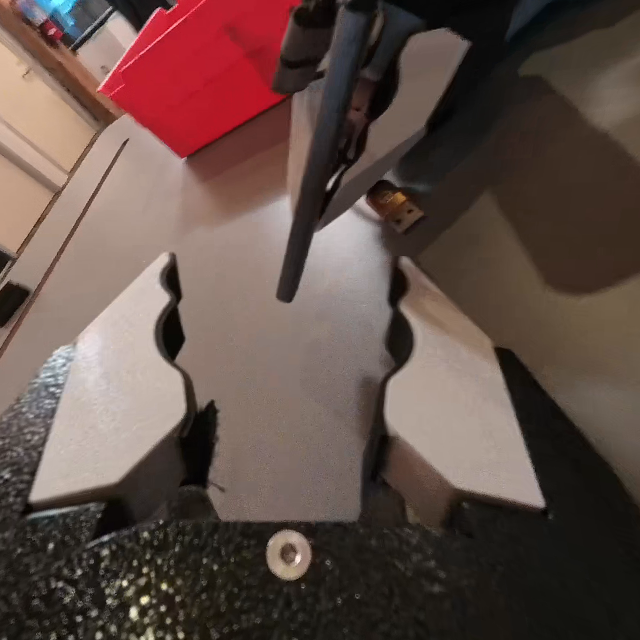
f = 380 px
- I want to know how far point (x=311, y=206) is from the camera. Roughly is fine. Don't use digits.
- Thirteen centimetres
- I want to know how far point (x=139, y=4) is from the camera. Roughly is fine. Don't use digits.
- One hundred sixty-four centimetres
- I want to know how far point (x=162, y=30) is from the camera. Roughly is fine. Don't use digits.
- Forty-three centimetres
